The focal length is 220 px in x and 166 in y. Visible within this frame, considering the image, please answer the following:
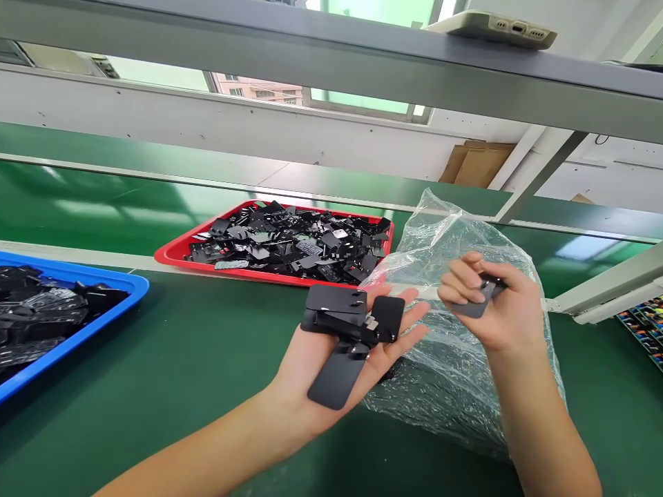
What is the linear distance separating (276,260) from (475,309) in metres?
0.376

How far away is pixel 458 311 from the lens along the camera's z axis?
194 millimetres

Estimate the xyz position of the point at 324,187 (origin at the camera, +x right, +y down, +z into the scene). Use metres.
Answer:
(-0.032, -0.535, 1.538)

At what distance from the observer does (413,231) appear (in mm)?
493

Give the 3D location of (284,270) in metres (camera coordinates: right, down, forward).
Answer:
(-0.083, 0.057, 0.463)

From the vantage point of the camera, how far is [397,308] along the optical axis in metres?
0.195

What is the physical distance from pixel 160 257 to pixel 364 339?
1.540ft

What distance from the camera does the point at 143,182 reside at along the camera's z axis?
341.3 cm

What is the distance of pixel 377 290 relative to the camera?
16.66 inches

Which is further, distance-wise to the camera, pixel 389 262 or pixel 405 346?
pixel 389 262

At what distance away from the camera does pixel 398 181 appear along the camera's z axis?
1779 mm

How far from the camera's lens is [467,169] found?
5.741ft

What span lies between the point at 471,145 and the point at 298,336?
2.300 meters

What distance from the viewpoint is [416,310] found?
0.648 ft

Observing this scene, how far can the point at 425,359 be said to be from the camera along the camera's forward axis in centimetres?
31.2

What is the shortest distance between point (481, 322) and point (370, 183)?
5.554 ft

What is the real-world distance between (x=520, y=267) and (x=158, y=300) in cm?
72.7

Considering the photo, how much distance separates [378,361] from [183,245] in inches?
19.95

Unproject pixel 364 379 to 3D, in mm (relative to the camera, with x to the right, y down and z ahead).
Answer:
(27, 134, 172)
